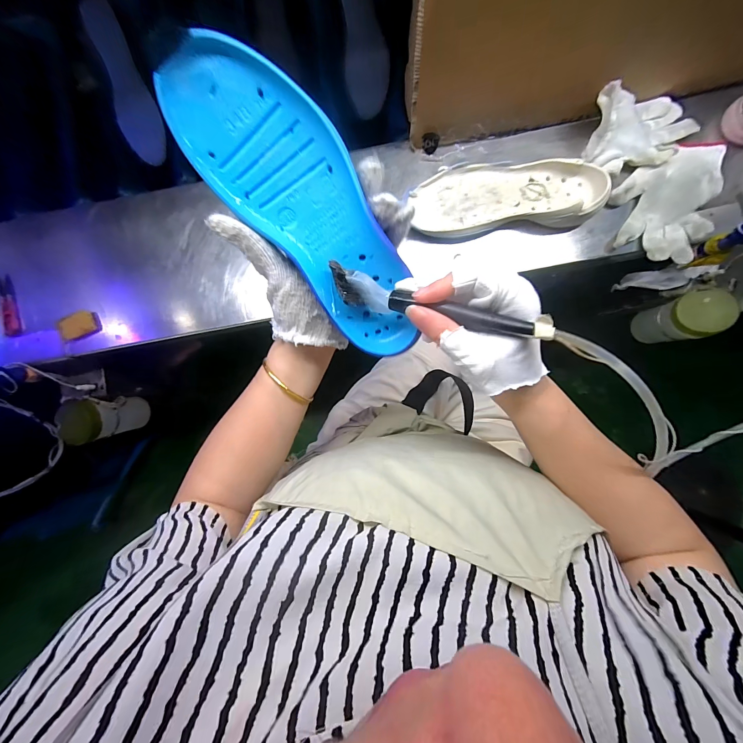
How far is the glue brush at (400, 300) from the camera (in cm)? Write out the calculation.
Opposite edges: (333, 279), (555, 338)
Physical size parallel to the image plane ~ 16.7 cm
Apparent size = sqrt((555 - 333)**2 + (338 - 279)**2) = 230 px
Focal length ~ 320 px
Distance = focal length * physical size / apparent size = 320 * 16.7 / 230 = 23.2 cm
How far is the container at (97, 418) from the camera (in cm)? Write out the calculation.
Opposite edges: (56, 427), (147, 402)
Physical size parallel to the image plane ~ 17.8 cm
Apparent size = sqrt((147 - 56)**2 + (427 - 402)**2) = 94 px
Distance = focal length * physical size / apparent size = 320 * 17.8 / 94 = 60.6 cm
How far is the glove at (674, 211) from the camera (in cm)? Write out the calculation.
Opposite edges: (681, 146), (680, 265)
Physical size parallel to the image plane ~ 17.2 cm
Apparent size = sqrt((681 - 680)**2 + (265 - 146)**2) = 119 px
Distance = focal length * physical size / apparent size = 320 * 17.2 / 119 = 46.3 cm
